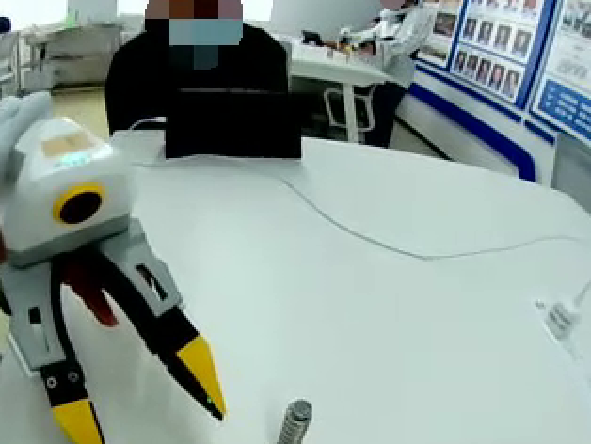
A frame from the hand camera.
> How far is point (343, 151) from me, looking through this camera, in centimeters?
Maybe 76.2 cm.
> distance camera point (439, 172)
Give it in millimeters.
It's about 794 mm away.
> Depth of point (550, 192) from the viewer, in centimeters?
Depth: 94.0 cm.
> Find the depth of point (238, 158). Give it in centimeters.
64.1 cm, roughly.
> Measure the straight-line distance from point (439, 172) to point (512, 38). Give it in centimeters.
I'd say 256.9 cm.
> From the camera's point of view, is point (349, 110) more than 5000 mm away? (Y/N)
N
